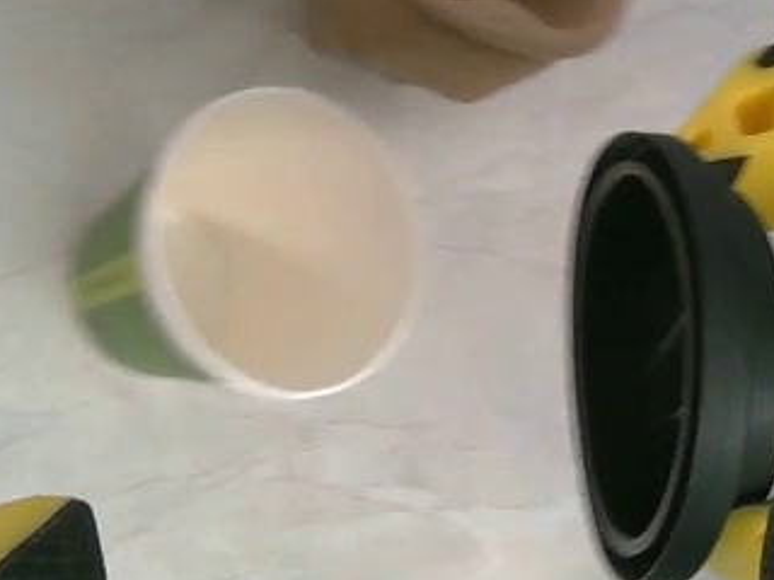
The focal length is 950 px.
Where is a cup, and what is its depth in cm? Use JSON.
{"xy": [252, 269], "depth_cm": 37.4}
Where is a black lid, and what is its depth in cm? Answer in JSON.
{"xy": [649, 390], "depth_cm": 19.5}
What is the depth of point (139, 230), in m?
0.249
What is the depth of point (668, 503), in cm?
15.9
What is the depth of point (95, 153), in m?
0.350
